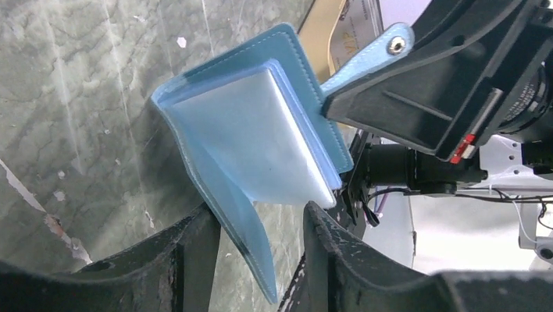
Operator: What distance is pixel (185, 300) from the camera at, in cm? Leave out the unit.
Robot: 10.0
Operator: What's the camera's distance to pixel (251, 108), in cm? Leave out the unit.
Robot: 14.7
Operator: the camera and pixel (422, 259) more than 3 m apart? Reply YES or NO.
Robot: NO.
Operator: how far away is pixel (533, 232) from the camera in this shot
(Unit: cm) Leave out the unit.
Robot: 76.6
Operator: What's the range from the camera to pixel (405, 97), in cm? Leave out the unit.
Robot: 19.5
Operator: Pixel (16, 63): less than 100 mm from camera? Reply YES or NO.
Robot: NO.
